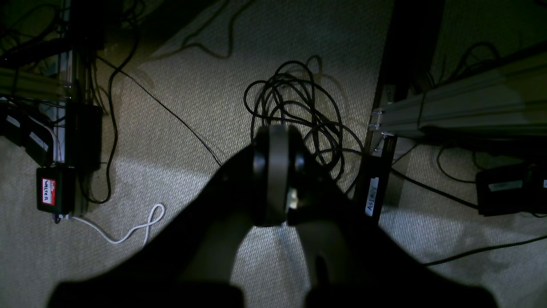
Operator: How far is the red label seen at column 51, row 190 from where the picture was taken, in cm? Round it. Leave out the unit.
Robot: 79
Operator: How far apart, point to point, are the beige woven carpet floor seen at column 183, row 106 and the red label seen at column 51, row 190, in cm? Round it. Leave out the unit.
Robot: 54
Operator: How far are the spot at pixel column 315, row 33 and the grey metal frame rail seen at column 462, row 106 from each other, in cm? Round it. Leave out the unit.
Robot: 53
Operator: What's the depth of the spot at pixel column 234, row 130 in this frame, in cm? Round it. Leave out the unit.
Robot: 79
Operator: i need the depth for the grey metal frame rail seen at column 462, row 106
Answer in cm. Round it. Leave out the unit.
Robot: 30
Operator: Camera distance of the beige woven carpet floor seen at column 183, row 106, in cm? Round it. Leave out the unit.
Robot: 81
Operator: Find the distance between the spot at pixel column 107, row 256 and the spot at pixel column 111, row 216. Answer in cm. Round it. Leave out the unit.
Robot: 17
